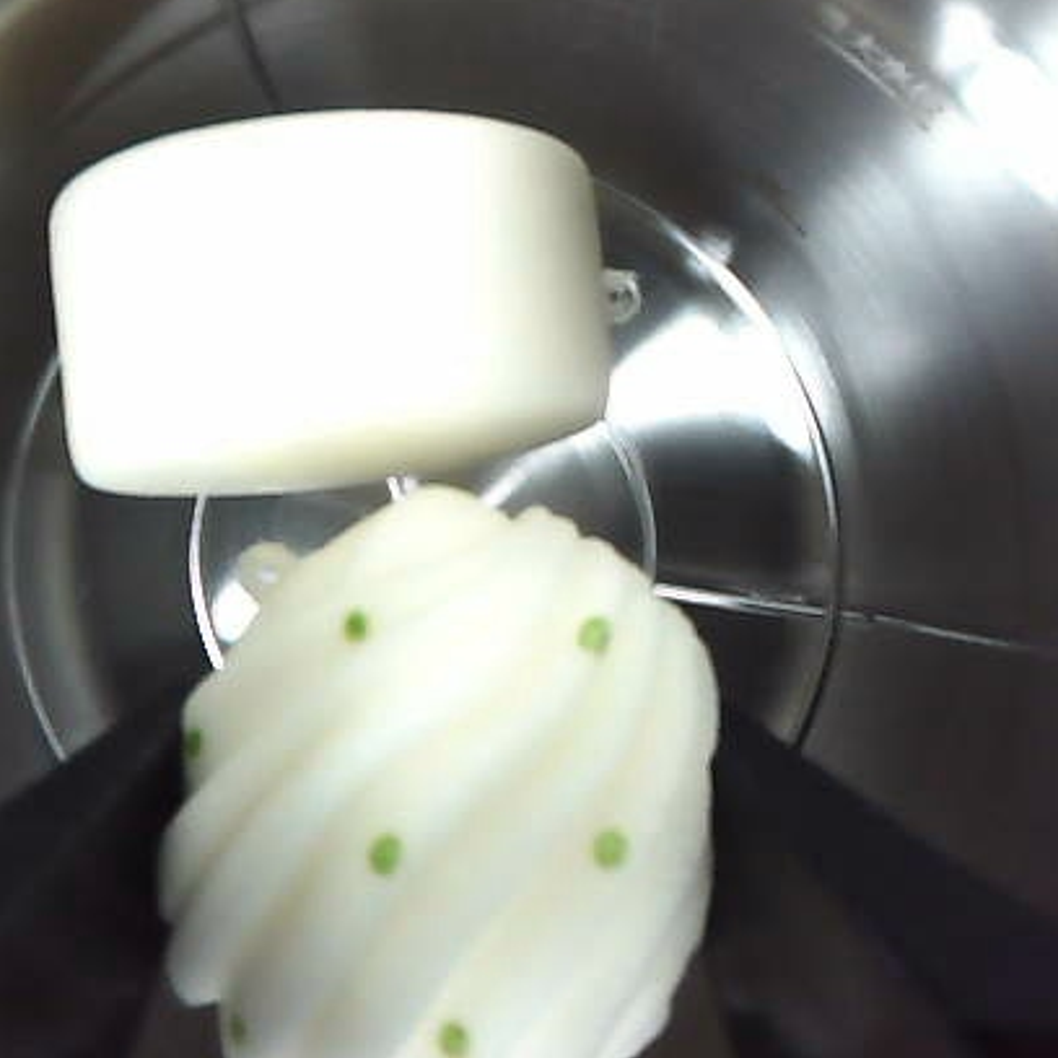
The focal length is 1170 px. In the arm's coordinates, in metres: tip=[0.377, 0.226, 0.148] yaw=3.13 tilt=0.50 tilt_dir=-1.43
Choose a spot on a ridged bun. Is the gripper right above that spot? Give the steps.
Ridged bun: at (447, 812)
Going straight down, the gripper lands at: (437, 715)
Offset right in the picture ≈ 0.003 m
Offset up in the picture ≈ -0.004 m
Picture right, in the arm's axes = (cos(yaw), sin(yaw)) = (cos(3.13), sin(3.13)) = (-1.000, 0.012)
Picture up, in the arm's axes = (-sin(yaw), cos(yaw)) = (-0.012, -1.000)
Move = offset right × picture right + offset up × picture up = 0.003 × (-1.000, 0.012) + (-0.004) × (-0.012, -1.000) = (-0.003, 0.004) m
Goal = tip + move = (0.377, 0.226) + (-0.003, 0.004) = (0.374, 0.230) m
Length of the move = √((-0.003)² + 0.004²) = 0.005 m
Lined up (within 0.02 m)? 0.005 < 0.02, so yes
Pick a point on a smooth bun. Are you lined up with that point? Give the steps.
Smooth bun: at (333, 294)
Going straight down, the gripper lands at: (437, 715)
Offset right in the picture ≈ -0.009 m
Offset up in the picture ≈ 0.041 m
Picture right, in the arm's axes = (cos(yaw), sin(yaw)) = (cos(3.13), sin(3.13)) = (-1.000, 0.012)
Picture up, in the arm's axes = (-sin(yaw), cos(yaw)) = (-0.012, -1.000)
Move = offset right × picture right + offset up × picture up = -0.009 × (-1.000, 0.012) + 0.041 × (-0.012, -1.000) = (0.009, -0.041) m
Goal = tip + move = (0.377, 0.226) + (0.009, -0.041) = (0.386, 0.185) m
Length of the move = √(0.009² + (-0.041)²) = 0.042 m
Lined up (within 0.02 m)? 0.042 ≥ 0.02, so no
